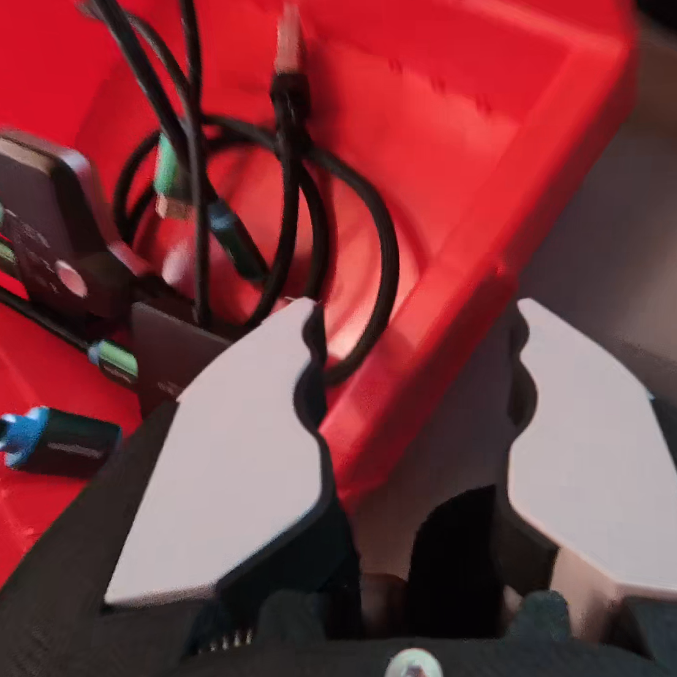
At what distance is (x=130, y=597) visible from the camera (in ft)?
0.216

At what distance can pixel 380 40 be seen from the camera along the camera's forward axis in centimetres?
19.3

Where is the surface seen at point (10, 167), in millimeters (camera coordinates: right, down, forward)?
(-113, -61, 201)

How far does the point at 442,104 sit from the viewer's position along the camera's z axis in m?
0.189

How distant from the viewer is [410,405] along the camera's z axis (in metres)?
0.142

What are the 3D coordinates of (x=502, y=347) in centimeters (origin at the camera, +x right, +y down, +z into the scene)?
(6.1, 0.3, 16.9)

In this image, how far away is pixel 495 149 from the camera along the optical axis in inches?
6.86

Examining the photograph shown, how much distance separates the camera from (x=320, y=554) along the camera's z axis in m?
0.073

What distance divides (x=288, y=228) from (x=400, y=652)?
0.174 m

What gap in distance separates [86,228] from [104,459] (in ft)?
0.284

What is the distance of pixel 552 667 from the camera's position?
0.047 meters

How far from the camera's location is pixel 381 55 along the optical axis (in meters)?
0.203

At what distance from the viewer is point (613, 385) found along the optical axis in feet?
0.285

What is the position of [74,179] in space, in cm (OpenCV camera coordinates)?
(-8.9, -5.6, 19.3)
